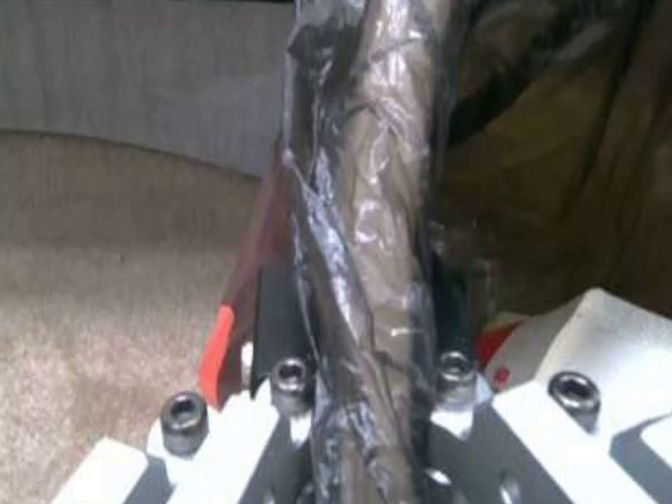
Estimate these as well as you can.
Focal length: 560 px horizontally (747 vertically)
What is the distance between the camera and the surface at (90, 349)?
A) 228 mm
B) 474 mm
B) 474 mm
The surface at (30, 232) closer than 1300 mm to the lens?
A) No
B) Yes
B) Yes
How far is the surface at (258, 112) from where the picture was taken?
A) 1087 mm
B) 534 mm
B) 534 mm
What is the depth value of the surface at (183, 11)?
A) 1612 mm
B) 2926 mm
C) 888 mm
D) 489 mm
D) 489 mm
